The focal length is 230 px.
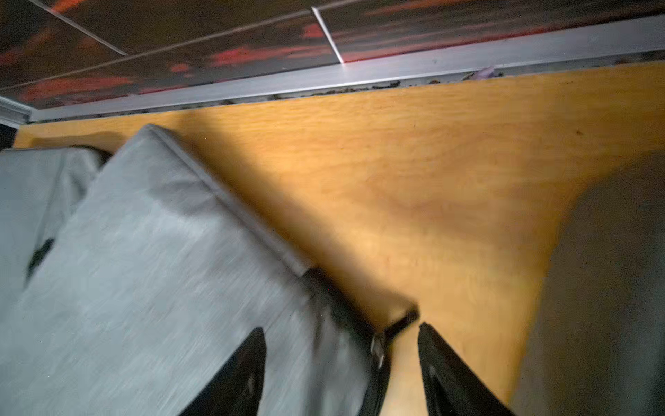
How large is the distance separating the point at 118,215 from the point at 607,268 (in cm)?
30.6

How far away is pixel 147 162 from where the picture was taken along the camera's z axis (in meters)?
0.194

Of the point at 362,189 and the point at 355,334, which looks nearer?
the point at 355,334

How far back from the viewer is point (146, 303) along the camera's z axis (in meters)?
0.160

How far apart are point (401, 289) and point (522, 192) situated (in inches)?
3.50

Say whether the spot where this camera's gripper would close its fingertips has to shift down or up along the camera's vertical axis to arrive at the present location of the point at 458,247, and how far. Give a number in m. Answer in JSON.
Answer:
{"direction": "up", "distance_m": 0.028}

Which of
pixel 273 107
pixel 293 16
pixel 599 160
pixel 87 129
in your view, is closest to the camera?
pixel 599 160

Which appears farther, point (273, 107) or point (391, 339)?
point (273, 107)

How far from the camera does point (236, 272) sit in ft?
0.494

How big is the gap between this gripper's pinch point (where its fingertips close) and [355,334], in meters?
0.046

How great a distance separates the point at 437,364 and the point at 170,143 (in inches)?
9.35

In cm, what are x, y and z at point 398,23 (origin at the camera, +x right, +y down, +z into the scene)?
(4.8, -12.5, 16.9)

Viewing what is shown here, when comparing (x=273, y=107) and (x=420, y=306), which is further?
(x=273, y=107)

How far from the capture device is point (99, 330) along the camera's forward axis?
0.168 m

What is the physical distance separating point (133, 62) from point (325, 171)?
0.261 meters

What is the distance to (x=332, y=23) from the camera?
17.8 centimetres

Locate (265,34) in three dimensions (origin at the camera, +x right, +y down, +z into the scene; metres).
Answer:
(-0.057, -0.137, 0.198)

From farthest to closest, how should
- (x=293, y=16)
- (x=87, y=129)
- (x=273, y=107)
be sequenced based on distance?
(x=87, y=129)
(x=273, y=107)
(x=293, y=16)

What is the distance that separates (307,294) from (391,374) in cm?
6.9

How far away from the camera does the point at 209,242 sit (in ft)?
0.522

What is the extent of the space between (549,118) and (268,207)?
7.80 inches

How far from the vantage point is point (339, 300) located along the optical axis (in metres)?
0.149

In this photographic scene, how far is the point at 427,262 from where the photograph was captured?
0.146m

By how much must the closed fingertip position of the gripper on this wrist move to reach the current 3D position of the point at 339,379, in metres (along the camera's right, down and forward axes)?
(0.003, 0.039, 0.034)

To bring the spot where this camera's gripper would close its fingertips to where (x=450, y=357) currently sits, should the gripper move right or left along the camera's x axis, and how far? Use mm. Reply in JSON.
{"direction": "right", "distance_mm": 37}

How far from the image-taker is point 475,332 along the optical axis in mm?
130

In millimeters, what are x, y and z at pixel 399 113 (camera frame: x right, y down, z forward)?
(50, -65, 174)
